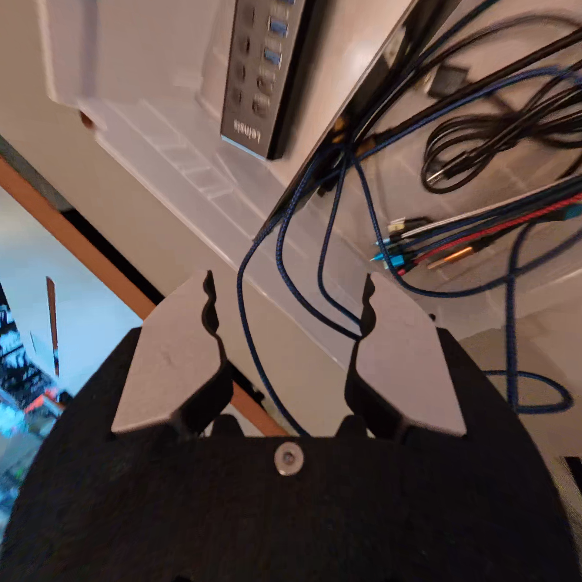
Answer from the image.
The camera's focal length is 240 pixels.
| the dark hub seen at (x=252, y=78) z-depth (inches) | 6.4 |
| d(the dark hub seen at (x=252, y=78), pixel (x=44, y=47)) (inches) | 4.3 |
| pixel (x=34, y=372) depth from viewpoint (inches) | 158.2 |
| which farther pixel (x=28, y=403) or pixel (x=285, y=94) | pixel (x=28, y=403) |
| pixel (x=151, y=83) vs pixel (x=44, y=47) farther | pixel (x=151, y=83) |
